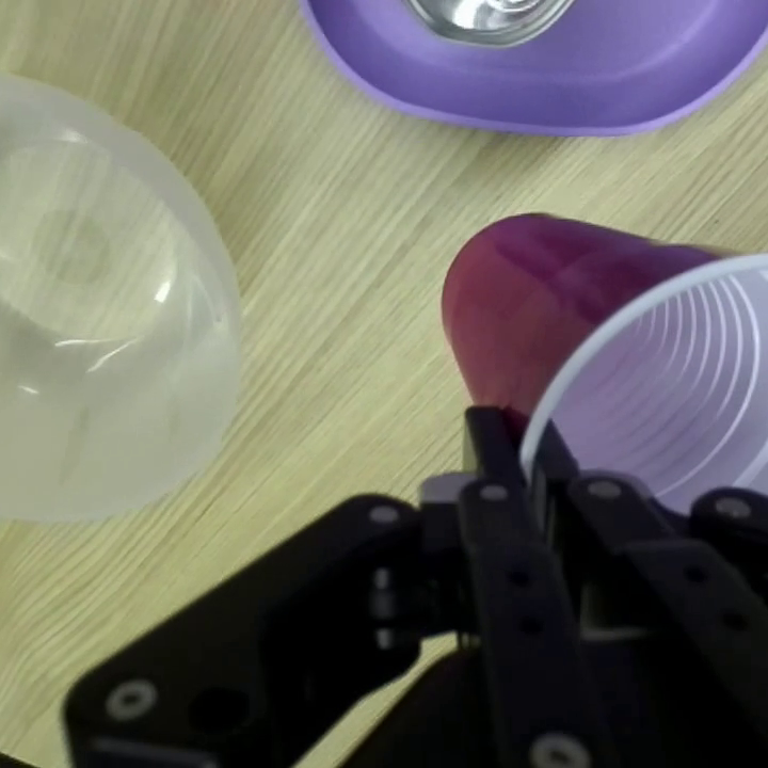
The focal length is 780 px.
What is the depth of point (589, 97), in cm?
32.2
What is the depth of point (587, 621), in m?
0.125
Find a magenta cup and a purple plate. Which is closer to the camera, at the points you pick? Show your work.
Magenta cup: at (721, 371), depth ≈ 20.7 cm
Purple plate: at (636, 60), depth ≈ 31.5 cm
Comparison: 20.7 < 31.5
Answer: magenta cup
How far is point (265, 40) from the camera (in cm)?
32.7
